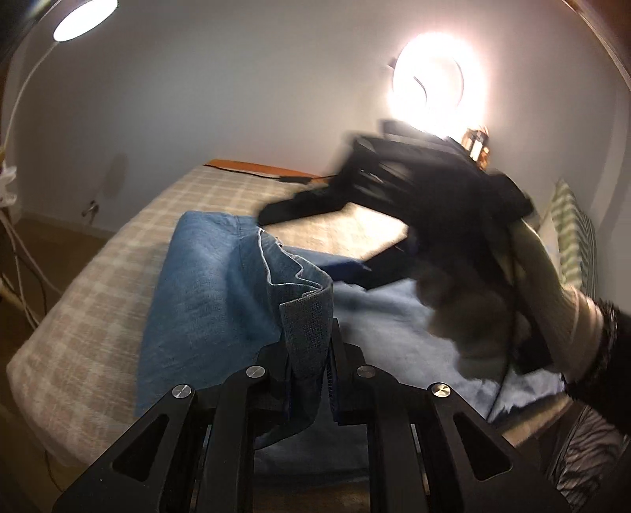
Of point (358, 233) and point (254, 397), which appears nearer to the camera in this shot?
point (254, 397)

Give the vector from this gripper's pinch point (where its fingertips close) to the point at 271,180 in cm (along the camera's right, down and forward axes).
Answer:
(-8.1, -19.5, 32.6)

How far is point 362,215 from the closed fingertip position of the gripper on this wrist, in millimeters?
329

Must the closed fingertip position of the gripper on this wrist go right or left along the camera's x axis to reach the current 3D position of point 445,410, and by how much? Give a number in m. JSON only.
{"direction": "right", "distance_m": 0.040}

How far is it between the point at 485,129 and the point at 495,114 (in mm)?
74

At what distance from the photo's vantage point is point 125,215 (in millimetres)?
572

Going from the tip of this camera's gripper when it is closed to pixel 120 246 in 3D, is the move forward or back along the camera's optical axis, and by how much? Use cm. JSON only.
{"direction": "forward", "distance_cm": 7.7}

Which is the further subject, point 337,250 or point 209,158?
point 209,158

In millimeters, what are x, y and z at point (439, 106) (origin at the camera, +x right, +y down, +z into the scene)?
(326, -401, 469)

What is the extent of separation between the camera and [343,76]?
0.43 meters

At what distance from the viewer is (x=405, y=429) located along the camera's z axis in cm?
4.9

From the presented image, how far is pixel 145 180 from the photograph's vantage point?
1.720ft

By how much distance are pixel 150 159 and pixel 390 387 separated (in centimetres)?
69.3

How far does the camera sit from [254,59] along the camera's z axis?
1.272 ft

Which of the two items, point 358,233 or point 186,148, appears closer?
point 358,233

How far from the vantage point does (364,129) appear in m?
0.51

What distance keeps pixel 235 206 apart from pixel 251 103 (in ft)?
1.00

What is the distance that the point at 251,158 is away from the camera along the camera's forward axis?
1.761ft

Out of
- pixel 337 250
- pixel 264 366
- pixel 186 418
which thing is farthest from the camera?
pixel 337 250

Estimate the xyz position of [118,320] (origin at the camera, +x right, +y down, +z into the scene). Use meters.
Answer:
(-0.157, 0.047, 0.145)

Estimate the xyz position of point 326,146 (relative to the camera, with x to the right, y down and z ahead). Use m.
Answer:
(0.033, -0.275, 0.536)

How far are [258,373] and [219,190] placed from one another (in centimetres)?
36.2

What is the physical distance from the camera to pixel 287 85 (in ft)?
1.44

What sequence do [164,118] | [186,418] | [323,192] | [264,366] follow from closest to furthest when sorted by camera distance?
[186,418] → [264,366] → [323,192] → [164,118]

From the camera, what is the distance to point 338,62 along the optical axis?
1.337ft

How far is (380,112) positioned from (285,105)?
8.82 inches

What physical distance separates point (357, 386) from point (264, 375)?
0.102 feet
